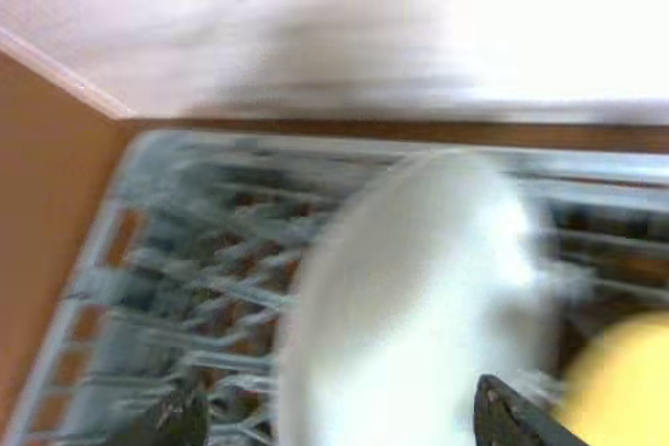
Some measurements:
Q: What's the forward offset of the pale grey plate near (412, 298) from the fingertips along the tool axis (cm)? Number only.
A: 11.6
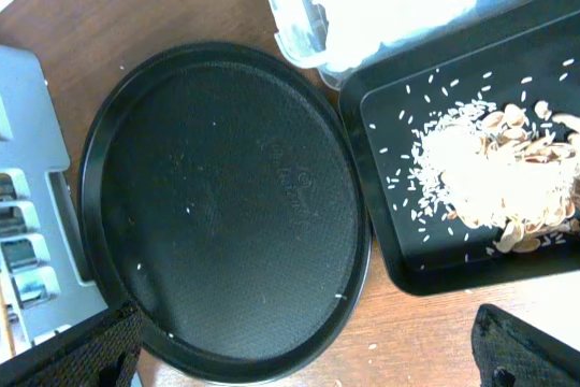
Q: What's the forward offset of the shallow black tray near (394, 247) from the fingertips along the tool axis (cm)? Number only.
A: 19.2
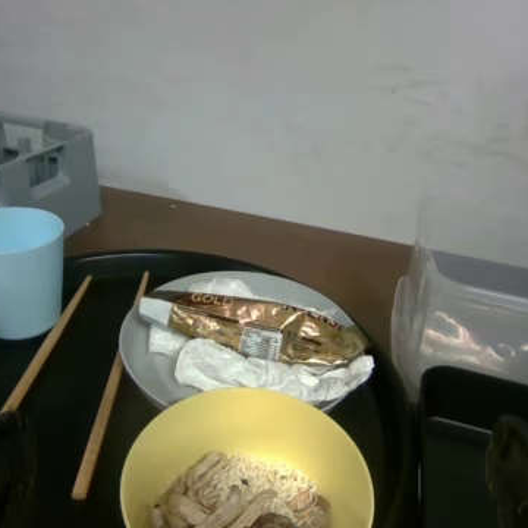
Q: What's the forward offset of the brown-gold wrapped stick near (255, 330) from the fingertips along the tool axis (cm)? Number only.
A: 23.1
